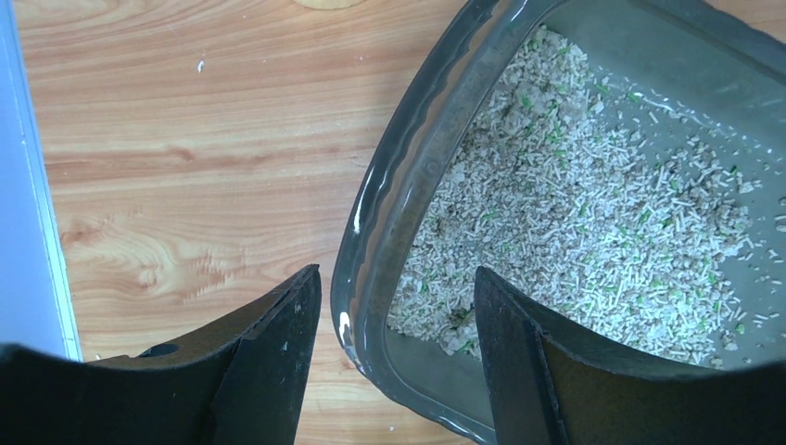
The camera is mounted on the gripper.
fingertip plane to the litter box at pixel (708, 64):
10.3 centimeters
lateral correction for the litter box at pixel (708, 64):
Right
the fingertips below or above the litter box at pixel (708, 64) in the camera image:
Below
